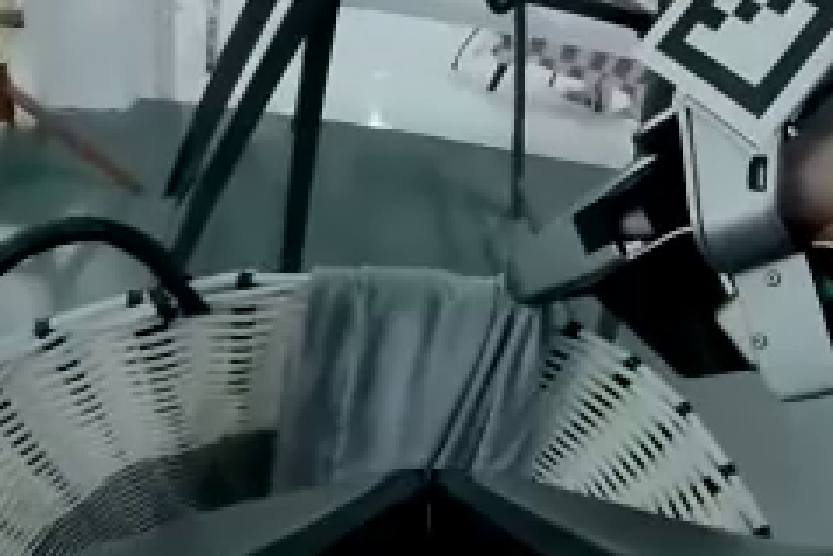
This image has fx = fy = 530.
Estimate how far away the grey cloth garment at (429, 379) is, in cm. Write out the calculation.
Real span ≈ 13.6 cm
Edge pixels: (285, 379), (540, 379)
Apparent span = 540 - 285 = 255 px
Distance from the camera = focal length · real span / apparent span = 530 · 13.6 / 255 = 28.3 cm
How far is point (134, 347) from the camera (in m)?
0.232
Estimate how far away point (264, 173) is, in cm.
100.4
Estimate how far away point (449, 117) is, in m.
1.402
